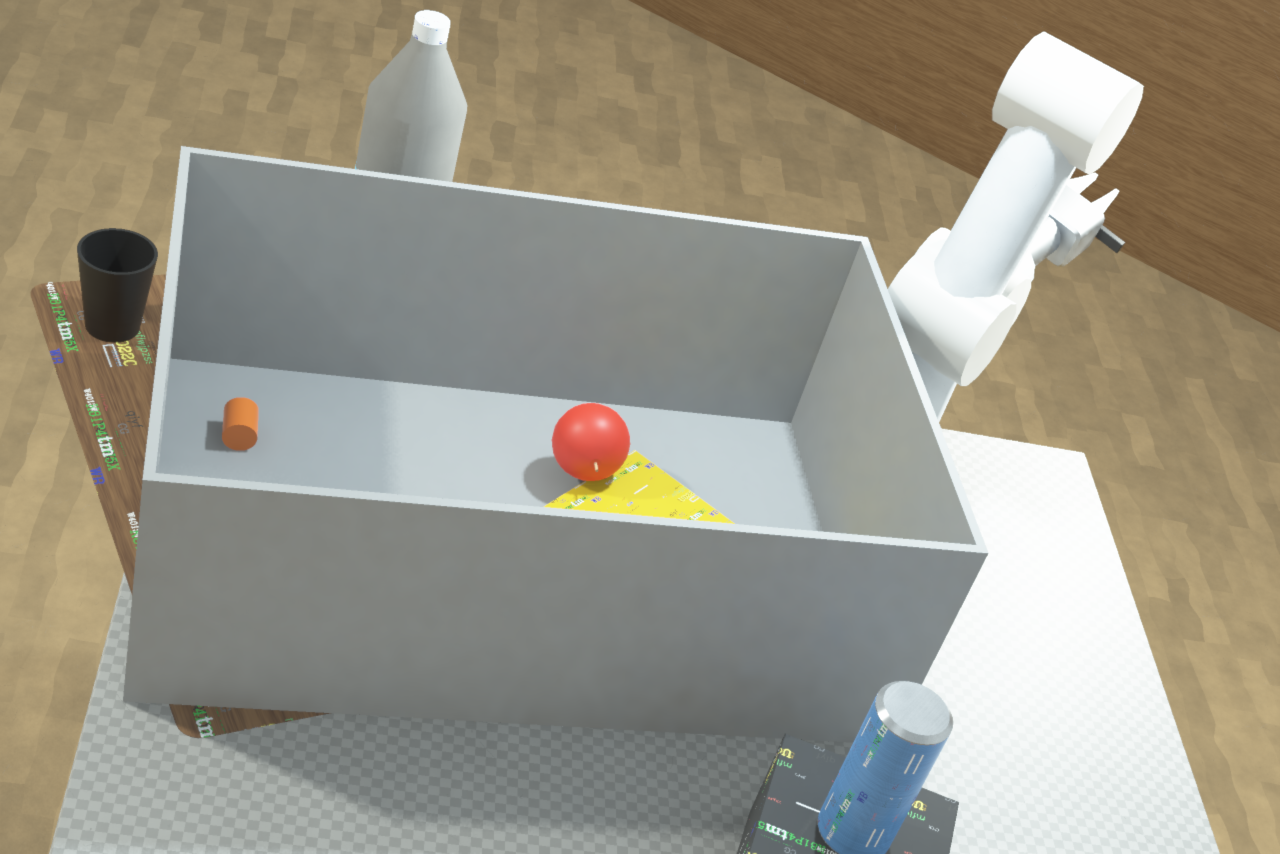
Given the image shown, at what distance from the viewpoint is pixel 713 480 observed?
1640mm

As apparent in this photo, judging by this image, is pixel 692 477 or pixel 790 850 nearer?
pixel 790 850

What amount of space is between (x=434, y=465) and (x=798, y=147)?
8.777 ft

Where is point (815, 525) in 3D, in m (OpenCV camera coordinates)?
(0.160, 0.090, 1.626)

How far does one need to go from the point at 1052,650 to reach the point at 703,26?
3.043m

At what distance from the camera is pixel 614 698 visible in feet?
4.473

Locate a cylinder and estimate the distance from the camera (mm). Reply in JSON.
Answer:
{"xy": [240, 424], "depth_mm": 1500}

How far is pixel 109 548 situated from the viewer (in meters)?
2.664

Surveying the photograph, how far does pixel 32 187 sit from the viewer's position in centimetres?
328.7

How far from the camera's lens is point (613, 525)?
4.072ft

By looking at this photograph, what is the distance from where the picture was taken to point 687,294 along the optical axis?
161.4 centimetres

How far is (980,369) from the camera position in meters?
1.598

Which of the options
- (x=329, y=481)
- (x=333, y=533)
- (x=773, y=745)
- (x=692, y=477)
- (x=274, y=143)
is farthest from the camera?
(x=274, y=143)

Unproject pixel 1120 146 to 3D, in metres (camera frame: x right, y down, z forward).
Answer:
(1.068, -0.624, 3.976)

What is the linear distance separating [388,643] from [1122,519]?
229.9cm

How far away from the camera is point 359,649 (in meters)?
1.291

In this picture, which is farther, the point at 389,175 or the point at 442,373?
the point at 442,373

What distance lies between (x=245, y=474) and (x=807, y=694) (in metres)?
0.502
